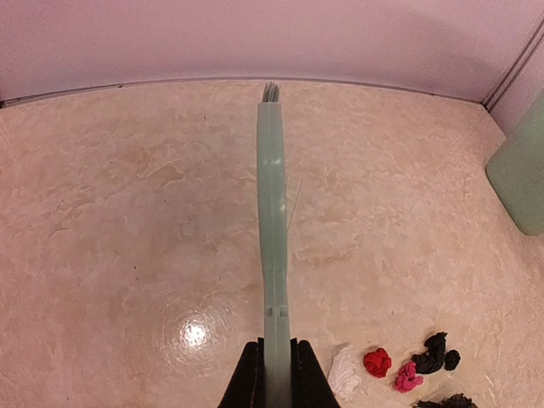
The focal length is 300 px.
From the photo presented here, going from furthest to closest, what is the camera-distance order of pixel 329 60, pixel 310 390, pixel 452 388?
pixel 329 60
pixel 452 388
pixel 310 390

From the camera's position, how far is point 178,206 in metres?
0.326

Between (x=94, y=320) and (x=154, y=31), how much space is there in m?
0.410

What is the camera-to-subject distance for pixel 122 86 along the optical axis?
441mm

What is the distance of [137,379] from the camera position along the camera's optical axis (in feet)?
0.728

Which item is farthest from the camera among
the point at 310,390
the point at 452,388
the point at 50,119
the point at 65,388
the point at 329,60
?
the point at 329,60

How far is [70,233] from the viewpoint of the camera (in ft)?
0.923

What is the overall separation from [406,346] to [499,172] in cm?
37.7

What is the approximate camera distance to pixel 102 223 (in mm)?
296

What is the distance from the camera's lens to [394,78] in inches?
22.52

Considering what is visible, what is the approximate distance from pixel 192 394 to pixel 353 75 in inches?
23.10

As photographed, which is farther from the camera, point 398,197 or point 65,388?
point 398,197

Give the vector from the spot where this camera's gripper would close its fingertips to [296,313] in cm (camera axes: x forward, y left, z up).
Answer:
(19.3, -2.2, -5.8)

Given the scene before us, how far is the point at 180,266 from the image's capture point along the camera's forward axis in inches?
11.44

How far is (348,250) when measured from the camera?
0.337 meters

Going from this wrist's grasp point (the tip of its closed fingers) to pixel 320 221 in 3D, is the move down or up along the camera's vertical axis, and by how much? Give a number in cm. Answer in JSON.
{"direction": "up", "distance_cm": 3.1}

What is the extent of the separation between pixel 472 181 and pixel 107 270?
569 millimetres

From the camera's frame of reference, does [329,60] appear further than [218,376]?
Yes

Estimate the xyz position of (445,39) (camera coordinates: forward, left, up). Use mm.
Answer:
(491, -362, 346)

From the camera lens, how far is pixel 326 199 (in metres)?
0.370

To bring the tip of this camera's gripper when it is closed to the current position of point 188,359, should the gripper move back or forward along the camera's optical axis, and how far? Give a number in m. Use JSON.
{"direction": "forward", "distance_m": 0.149}

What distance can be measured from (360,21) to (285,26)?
0.137 meters

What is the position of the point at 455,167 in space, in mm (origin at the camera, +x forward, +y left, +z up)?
(463, -323, 65)

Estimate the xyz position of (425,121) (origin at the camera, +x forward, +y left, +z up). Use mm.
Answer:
(522, -298, 163)

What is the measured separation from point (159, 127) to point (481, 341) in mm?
520

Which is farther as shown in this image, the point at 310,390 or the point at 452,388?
the point at 452,388

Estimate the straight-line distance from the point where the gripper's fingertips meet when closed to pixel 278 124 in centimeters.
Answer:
8.3
